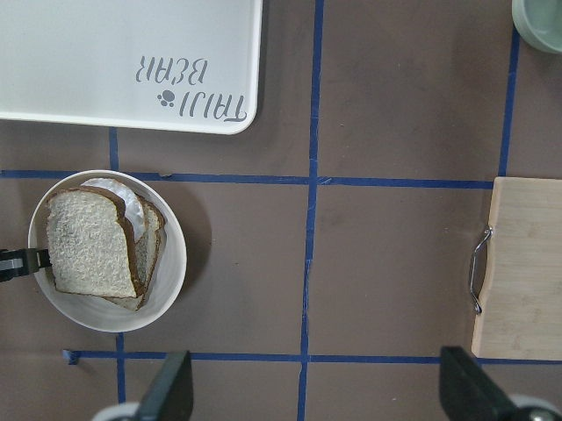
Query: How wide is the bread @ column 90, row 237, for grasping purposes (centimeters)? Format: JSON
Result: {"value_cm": 9.9}
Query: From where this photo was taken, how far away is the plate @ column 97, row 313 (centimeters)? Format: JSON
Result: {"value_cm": 51.2}
